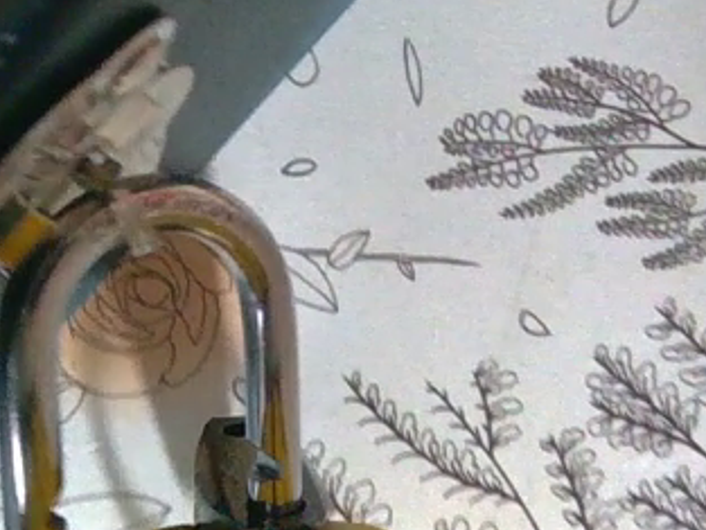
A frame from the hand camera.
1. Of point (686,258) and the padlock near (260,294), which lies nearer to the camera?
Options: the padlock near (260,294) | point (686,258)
the padlock near (260,294)
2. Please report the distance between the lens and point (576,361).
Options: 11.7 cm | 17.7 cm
11.7 cm
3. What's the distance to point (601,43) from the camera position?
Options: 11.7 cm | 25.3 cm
11.7 cm
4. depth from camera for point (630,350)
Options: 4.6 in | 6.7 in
4.6 in
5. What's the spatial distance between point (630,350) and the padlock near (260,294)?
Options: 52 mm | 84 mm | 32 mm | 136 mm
52 mm
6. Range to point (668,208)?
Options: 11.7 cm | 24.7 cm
11.7 cm
